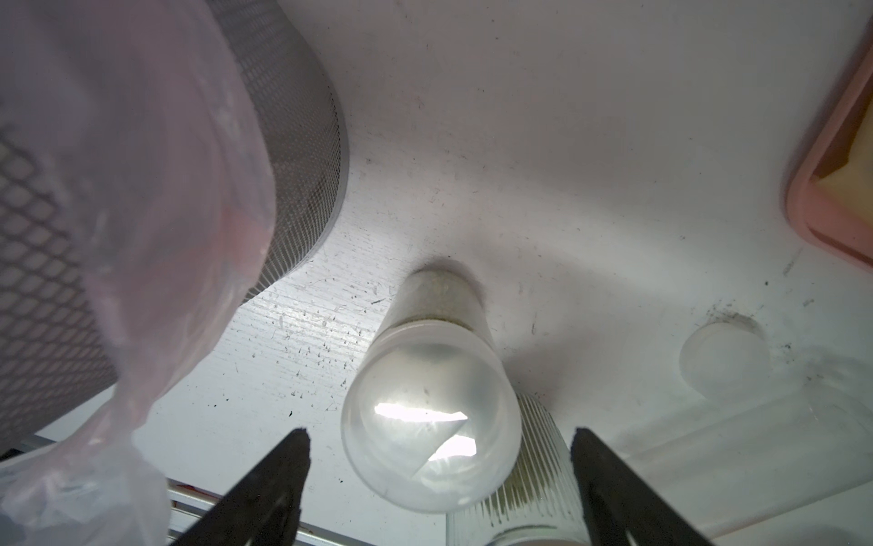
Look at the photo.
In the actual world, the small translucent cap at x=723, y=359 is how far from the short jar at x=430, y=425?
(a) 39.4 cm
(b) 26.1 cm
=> b
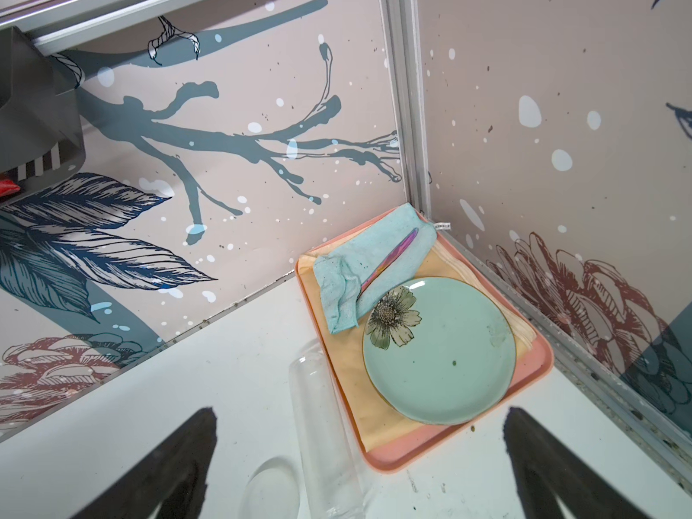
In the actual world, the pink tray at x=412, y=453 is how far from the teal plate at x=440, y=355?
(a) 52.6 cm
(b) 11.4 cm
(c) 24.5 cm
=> b
